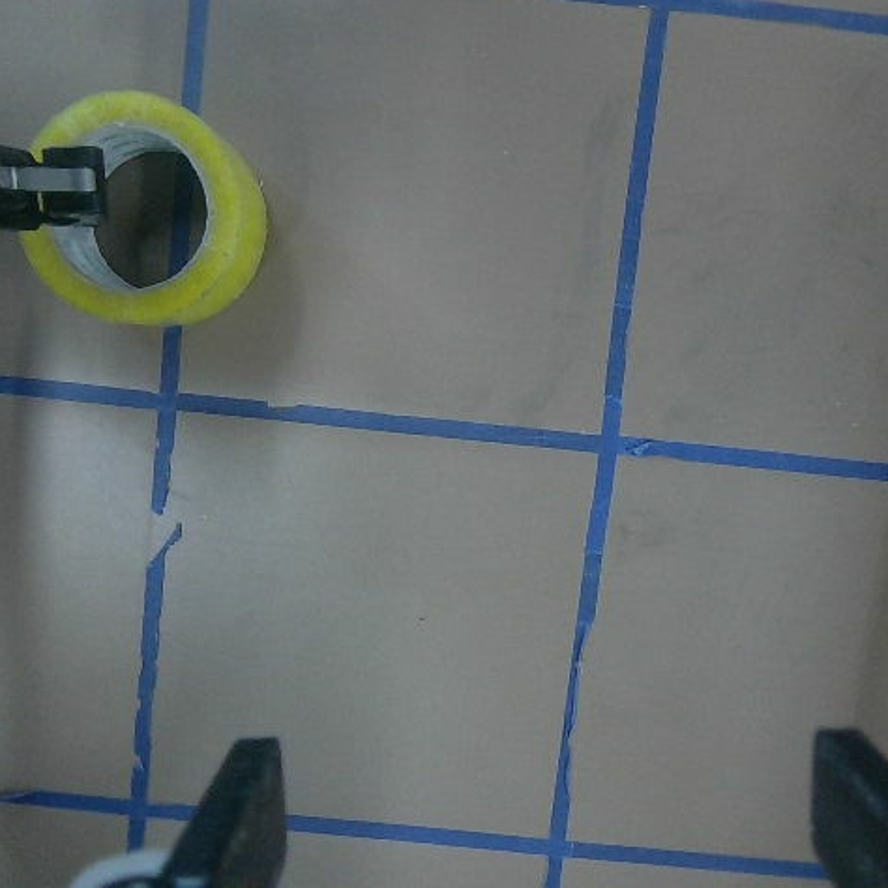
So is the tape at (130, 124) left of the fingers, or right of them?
left
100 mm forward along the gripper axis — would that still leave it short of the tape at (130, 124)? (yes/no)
yes
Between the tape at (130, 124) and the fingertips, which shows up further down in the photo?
the fingertips
